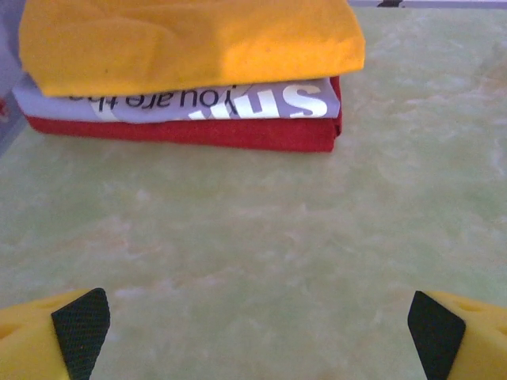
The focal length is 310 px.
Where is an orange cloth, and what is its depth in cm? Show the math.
Pixel: (85, 47)
Edges: (20, 48), (364, 48)
Size in the image = 364 - 20 = 344 px
True size: about 21.6 cm
Distance from the camera = focal length * true size / size in the image = 310 * 21.6 / 344 = 19.5 cm
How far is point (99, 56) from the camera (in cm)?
19.5
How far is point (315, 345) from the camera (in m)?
0.164
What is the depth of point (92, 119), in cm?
22.2
